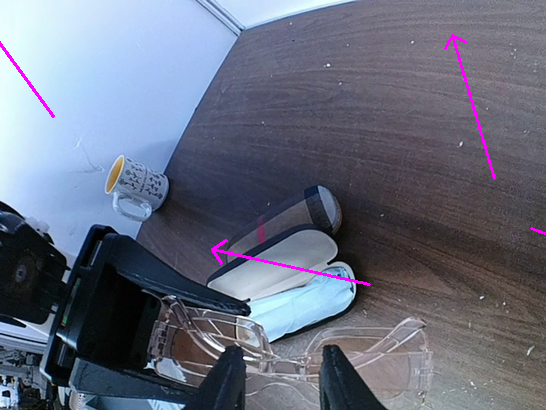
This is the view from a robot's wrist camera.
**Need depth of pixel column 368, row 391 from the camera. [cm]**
6.0

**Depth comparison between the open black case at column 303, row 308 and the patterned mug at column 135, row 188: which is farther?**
patterned mug

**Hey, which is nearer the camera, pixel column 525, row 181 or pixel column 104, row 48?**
pixel column 525, row 181

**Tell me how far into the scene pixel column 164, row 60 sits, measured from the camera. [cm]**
62.4

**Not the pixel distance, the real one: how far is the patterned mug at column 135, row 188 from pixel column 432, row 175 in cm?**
51.3

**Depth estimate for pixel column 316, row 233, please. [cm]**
25.9

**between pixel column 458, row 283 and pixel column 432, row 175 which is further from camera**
pixel column 432, row 175

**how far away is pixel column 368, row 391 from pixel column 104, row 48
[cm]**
73.7

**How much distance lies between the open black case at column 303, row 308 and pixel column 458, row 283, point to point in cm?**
15.9

